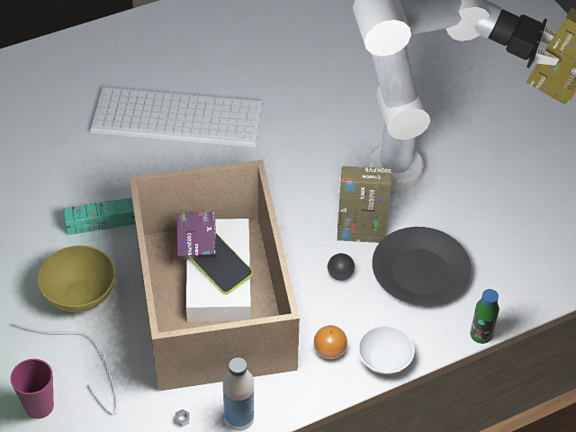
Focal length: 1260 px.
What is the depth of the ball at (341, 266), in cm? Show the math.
Physical size: about 5.2 cm
Endpoints: (341, 253), (341, 280)
Size in pixels = 280 - 253 = 27 px
Distance = focal length * physical size / size in pixels = 1260 * 5.2 / 27 = 242.7 cm
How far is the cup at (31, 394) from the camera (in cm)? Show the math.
Physical size: about 10.9 cm
Endpoints: (30, 359), (33, 418)
Size in pixels = sqrt((33 - 30)^2 + (418 - 359)^2) = 59 px
Distance = focal length * physical size / size in pixels = 1260 * 10.9 / 59 = 232.8 cm
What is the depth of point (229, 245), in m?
2.467
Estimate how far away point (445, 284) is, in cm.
247.2
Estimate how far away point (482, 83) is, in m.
2.838
